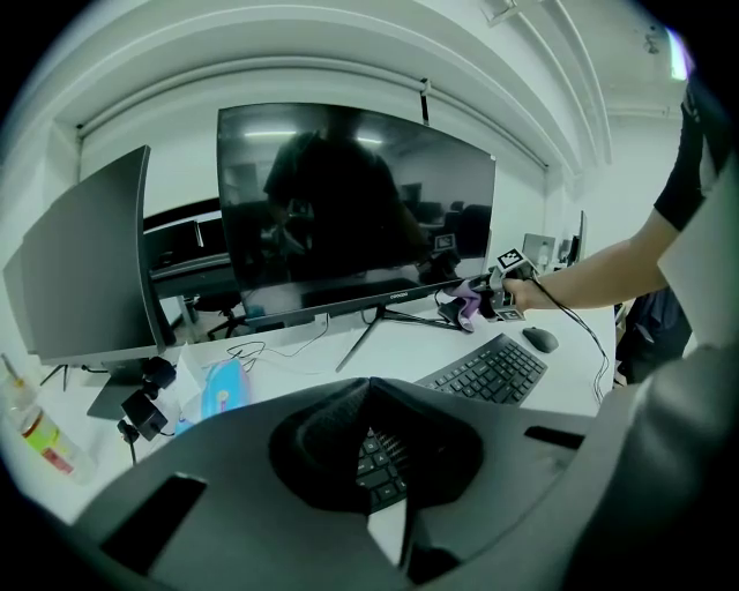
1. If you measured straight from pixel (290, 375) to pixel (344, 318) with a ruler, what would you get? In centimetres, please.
Estimated: 24.3 cm.
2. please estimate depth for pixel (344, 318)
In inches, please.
20.8 in or so.
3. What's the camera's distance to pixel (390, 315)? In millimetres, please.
498 mm or so.
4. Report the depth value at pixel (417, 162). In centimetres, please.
Approximately 29.1 cm.
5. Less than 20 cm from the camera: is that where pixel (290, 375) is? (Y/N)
N
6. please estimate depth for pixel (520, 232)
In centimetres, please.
That's 121.1 cm.
